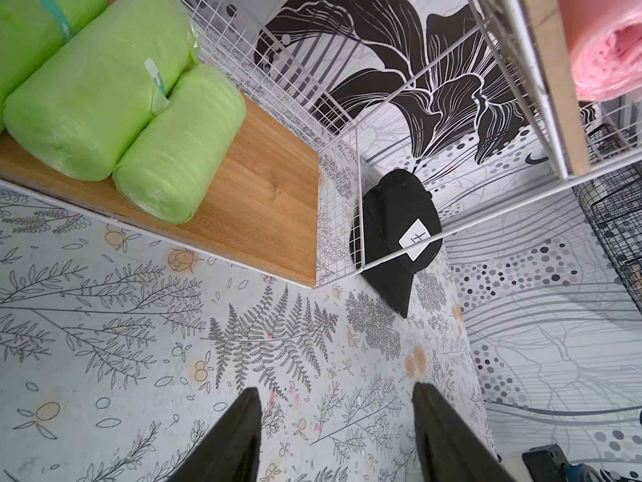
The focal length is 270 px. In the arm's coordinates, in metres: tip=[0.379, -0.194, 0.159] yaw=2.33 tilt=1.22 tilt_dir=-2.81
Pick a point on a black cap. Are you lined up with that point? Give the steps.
Black cap: pixel (401, 219)
Spot straight below the gripper: (164, 408)
Error right in the image ≈ 0.253 m
Error up in the image ≈ 0.251 m
Image right, in the arm's axes = (cos(yaw), sin(yaw)) = (cos(2.33), sin(2.33)) = (-0.688, 0.725)
Image up, in the arm's axes = (-sin(yaw), cos(yaw)) = (-0.725, -0.688)
Move = error right × image right + error up × image up = 0.253 × (-0.688, 0.725) + 0.251 × (-0.725, -0.688) = (-0.356, 0.011) m
Target = tip + move = (0.379, -0.194) + (-0.356, 0.011) = (0.023, -0.183) m
Distance to move = √((-0.356)² + 0.011²) = 0.356 m
Lined up (within 0.02 m)? 0.356 ≥ 0.02, so no
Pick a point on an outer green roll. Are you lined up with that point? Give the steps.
Outer green roll: pixel (165, 169)
Spot straight below the gripper: (164, 408)
Error right in the image ≈ -0.059 m
Error up in the image ≈ 0.122 m
Image right, in the arm's axes = (cos(yaw), sin(yaw)) = (cos(2.33), sin(2.33)) = (-0.688, 0.725)
Image up, in the arm's axes = (-sin(yaw), cos(yaw)) = (-0.725, -0.688)
Move = error right × image right + error up × image up = -0.059 × (-0.688, 0.725) + 0.122 × (-0.725, -0.688) = (-0.048, -0.127) m
Target = tip + move = (0.379, -0.194) + (-0.048, -0.127) = (0.331, -0.321) m
Distance to move = √((-0.048)² + (-0.127)²) = 0.136 m
Lined up (within 0.02 m)? 0.136 ≥ 0.02, so no
